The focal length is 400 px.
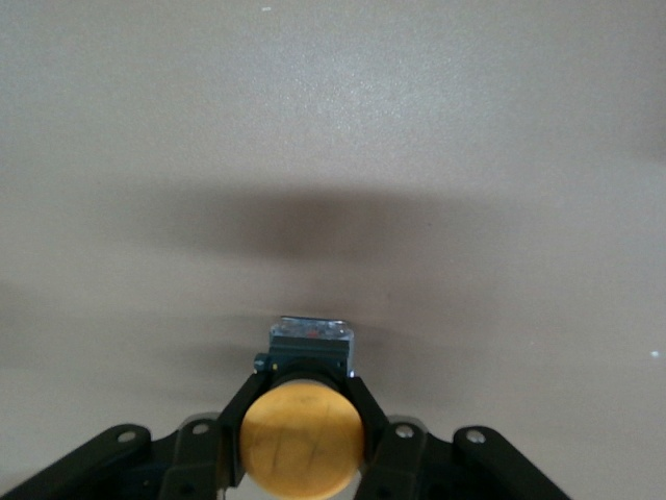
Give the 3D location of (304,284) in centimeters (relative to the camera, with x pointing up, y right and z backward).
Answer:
(-1.6, -1.5, -18.8)

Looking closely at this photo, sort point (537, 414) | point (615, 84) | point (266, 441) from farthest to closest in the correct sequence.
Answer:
point (537, 414) > point (615, 84) > point (266, 441)

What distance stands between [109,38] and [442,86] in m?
0.14

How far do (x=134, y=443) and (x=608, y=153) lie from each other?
0.21 meters

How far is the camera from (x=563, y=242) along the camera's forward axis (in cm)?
18.2

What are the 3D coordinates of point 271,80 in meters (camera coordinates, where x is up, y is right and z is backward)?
(0.072, -0.027, -0.169)

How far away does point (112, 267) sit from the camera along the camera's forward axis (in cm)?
18.8

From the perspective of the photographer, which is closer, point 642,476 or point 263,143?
point 263,143

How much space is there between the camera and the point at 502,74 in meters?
0.17

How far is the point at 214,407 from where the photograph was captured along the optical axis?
20.3 centimetres

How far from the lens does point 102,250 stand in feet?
0.61

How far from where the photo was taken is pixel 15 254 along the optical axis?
0.19 meters

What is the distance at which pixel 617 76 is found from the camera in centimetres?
16.7

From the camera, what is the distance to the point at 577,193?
17.7cm

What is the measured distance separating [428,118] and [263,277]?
0.10 meters

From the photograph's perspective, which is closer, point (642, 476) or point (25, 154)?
point (25, 154)

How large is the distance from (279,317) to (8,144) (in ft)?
0.47

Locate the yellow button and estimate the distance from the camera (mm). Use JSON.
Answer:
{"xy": [303, 441], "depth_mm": 123}
